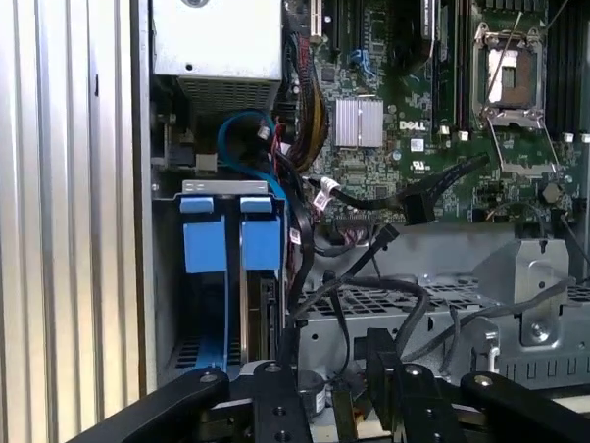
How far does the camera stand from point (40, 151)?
13.04 inches

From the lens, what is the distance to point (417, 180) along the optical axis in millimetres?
363

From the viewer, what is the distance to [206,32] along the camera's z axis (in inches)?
7.42

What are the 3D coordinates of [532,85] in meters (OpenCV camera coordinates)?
(0.233, -0.133, 0.373)

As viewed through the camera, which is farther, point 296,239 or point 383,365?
point 296,239

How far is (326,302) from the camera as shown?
1.047 ft

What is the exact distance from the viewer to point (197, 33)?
0.616 feet

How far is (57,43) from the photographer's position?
33.1 centimetres

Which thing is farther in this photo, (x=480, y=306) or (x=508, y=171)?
(x=508, y=171)

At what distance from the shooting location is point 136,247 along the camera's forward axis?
7.34 inches

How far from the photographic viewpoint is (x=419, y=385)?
10.5 cm

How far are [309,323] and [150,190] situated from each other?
146 millimetres

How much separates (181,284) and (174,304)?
0.033 meters

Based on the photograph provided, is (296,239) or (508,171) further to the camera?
(508,171)

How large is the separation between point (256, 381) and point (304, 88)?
0.685 ft

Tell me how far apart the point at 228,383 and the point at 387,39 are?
336 mm

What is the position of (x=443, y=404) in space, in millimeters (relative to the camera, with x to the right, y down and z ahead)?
(37, 46, 95)

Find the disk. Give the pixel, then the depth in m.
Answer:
[261, 246], 0.207 m
